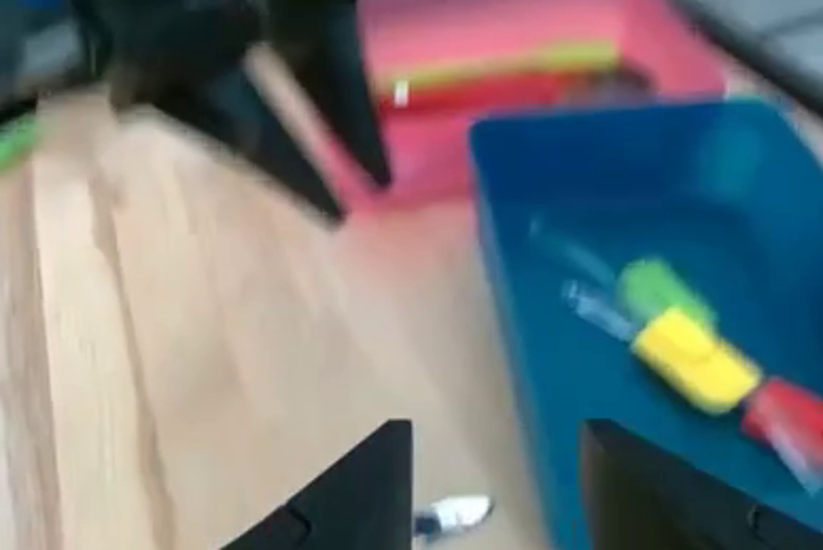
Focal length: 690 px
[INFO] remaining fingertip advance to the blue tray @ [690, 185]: 14.0 inches.
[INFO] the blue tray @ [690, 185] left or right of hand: Right.
